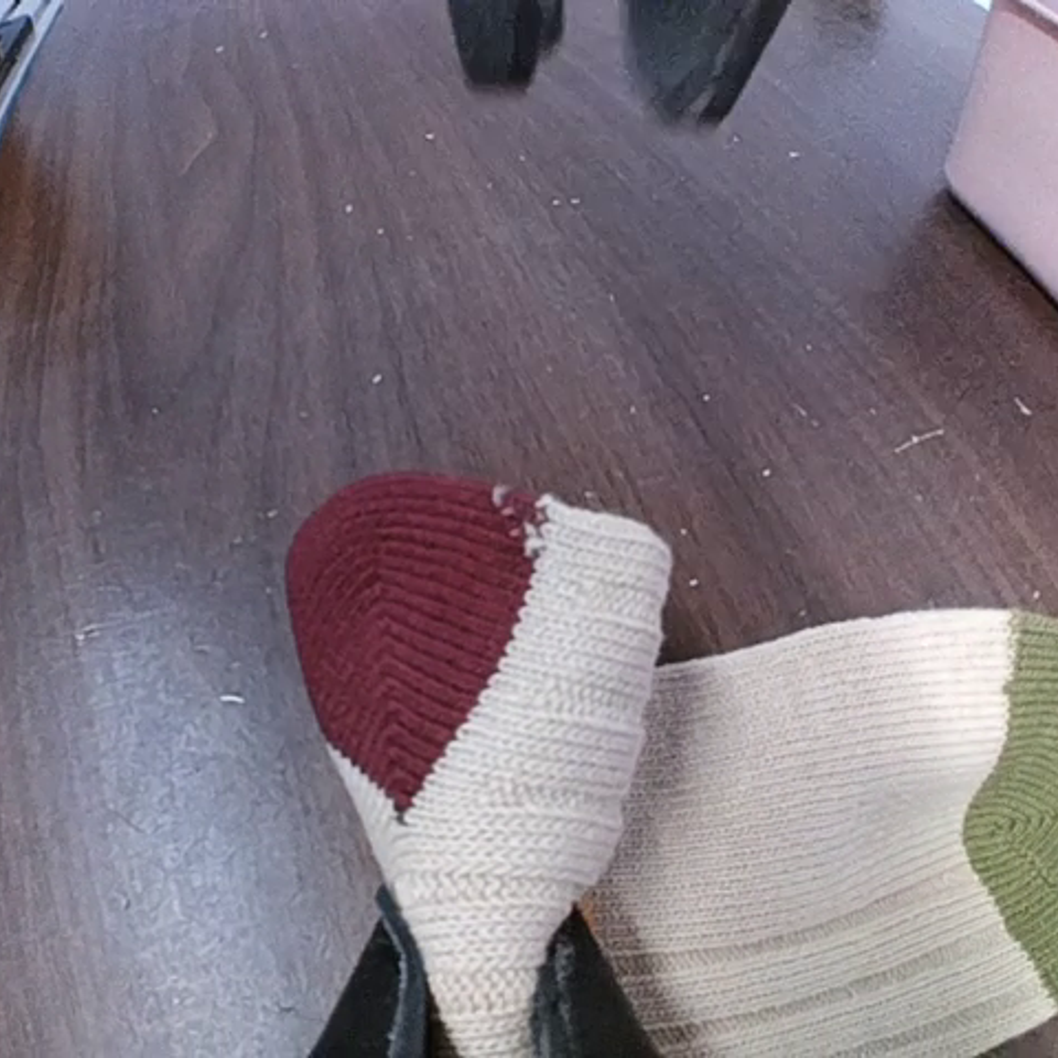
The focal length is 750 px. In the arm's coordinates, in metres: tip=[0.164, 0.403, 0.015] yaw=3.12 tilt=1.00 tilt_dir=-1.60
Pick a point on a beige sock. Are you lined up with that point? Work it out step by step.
Beige sock: at (814, 816)
Where the gripper would land if it went straight down: (483, 924)
Offset right in the picture ≈ 0.053 m
Offset up in the picture ≈ 0.013 m
Picture right, in the arm's axes = (cos(yaw), sin(yaw)) = (cos(3.12), sin(3.12)) = (-1.000, 0.022)
Picture up, in the arm's axes = (-sin(yaw), cos(yaw)) = (-0.022, -1.000)
Move = offset right × picture right + offset up × picture up = 0.053 × (-1.000, 0.022) + 0.013 × (-0.022, -1.000) = (-0.053, -0.012) m
New position = tip + move = (0.164, 0.403) + (-0.053, -0.012) = (0.111, 0.391) m
Distance to move = √((-0.053)² + (-0.012)²) = 0.054 m
Lined up (within 0.02 m)? 0.054 ≥ 0.02, so no
